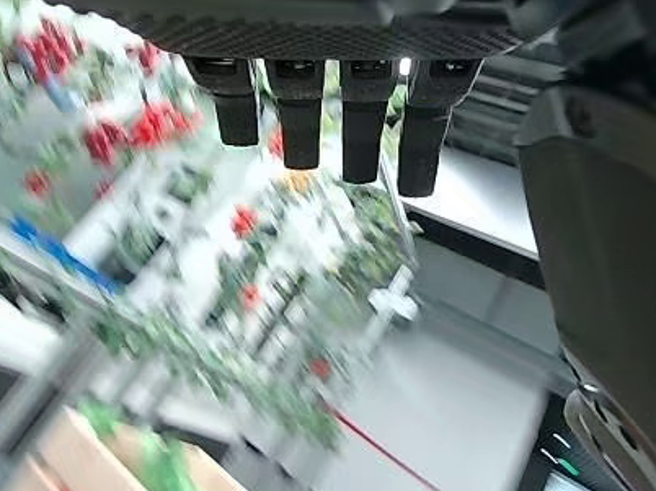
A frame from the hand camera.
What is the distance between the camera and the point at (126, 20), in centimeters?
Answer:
6.2 centimeters.
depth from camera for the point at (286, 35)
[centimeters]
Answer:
7.0 centimeters.
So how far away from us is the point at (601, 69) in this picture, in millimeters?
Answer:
59 millimeters.
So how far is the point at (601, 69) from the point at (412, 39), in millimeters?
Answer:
25 millimeters.
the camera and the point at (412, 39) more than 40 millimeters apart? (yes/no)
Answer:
Yes.
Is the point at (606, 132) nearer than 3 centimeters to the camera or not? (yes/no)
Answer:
No.
